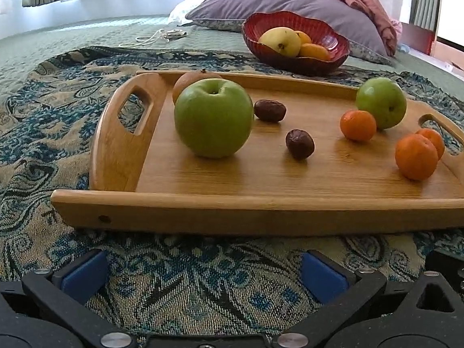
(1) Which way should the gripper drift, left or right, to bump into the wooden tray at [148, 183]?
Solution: left
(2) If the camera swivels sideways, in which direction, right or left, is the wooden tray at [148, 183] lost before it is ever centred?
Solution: right
